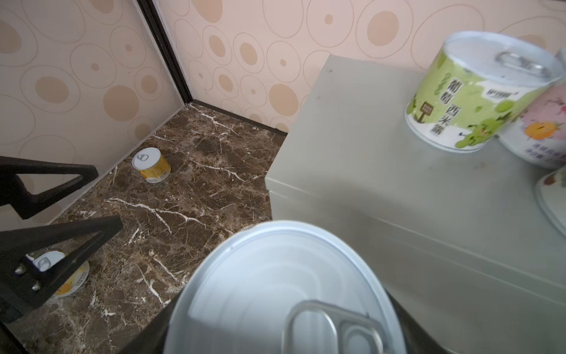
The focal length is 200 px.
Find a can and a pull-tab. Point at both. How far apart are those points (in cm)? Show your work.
Can: pixel (490, 73), depth ≈ 13.7 cm
Pull-tab: pixel (513, 60), depth ≈ 14.6 cm
Offset across the image ≈ 3.0 cm
Depth offset = 14.6 − 13.7 = 0.9 cm
Distance = √(offset across the image² + depth offset²) = √(3.0² + 0.9²) = 3.1 cm
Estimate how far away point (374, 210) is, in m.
0.147
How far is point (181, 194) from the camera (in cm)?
56.3
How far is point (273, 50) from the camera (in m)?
0.535
